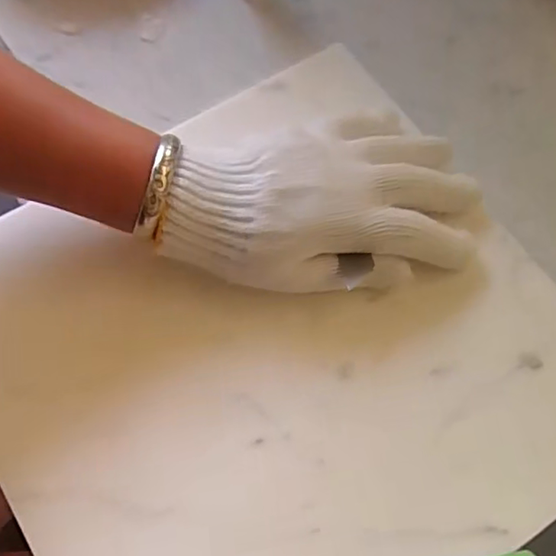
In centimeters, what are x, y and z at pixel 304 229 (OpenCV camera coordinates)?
(1.4, -2.3, 28.6)

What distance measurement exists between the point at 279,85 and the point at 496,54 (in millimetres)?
155

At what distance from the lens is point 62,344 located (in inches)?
12.49

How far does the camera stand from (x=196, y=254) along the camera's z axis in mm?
303

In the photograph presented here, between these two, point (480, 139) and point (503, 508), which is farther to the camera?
point (480, 139)

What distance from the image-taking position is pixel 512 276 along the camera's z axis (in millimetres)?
324

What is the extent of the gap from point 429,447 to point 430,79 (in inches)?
9.67

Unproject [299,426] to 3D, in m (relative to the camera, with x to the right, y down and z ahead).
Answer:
(0.012, 0.077, 0.293)

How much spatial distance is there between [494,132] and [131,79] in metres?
0.241

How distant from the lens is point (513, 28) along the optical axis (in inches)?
16.48

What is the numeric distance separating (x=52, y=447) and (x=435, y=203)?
9.55 inches

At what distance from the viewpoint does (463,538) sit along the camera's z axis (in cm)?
26.7

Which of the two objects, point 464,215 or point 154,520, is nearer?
point 154,520

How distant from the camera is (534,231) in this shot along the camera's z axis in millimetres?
342

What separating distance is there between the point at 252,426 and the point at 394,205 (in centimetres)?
13.8

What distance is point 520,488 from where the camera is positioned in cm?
27.6

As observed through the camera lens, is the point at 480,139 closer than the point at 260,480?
No

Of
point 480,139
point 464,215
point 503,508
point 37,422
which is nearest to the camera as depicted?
point 503,508

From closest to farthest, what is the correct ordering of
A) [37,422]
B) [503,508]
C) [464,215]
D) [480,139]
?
[503,508], [37,422], [464,215], [480,139]

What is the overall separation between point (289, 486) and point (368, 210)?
0.145 meters

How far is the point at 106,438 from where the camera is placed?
0.292 m

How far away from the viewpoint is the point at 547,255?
335 millimetres

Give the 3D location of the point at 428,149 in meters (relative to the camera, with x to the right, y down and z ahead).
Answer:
(0.088, -0.074, 0.337)
